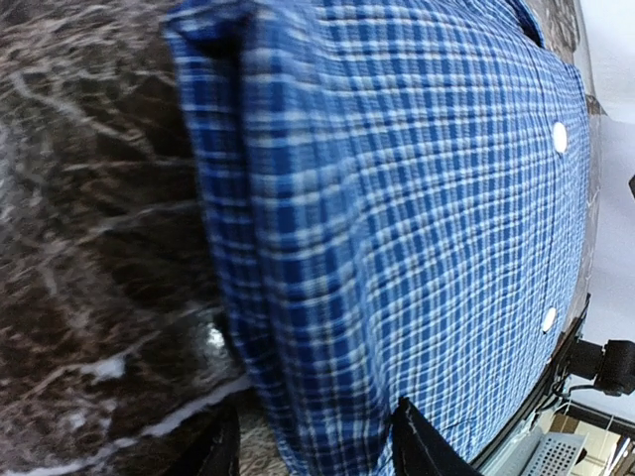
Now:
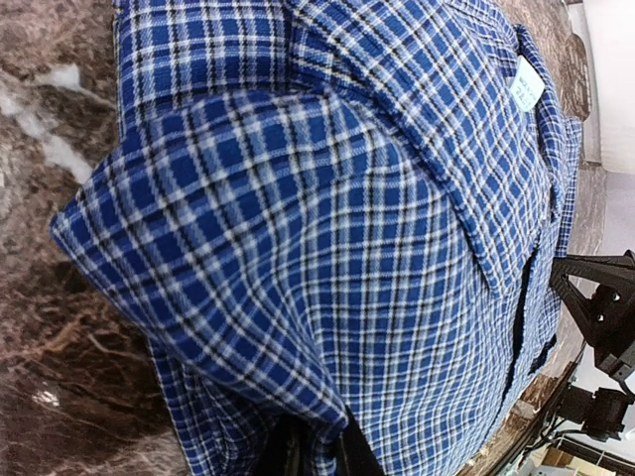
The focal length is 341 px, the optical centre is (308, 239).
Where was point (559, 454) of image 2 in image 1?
[564, 421]
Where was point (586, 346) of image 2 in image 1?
[590, 303]
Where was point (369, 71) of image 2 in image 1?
out of view
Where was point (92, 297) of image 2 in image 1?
[31, 30]
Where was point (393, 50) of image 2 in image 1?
out of view
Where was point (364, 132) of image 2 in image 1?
out of view
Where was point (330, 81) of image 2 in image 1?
out of view
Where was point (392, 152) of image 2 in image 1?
out of view
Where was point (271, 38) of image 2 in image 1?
out of view
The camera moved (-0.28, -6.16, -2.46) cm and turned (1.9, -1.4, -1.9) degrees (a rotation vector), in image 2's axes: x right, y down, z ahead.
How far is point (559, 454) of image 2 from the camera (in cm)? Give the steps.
In image 1: (564, 421)
Lens distortion: too large to triangulate
Depth ≈ 58.4 cm
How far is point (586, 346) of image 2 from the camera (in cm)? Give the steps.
In image 1: (590, 303)
Lens distortion: too large to triangulate
Depth ≈ 58.1 cm
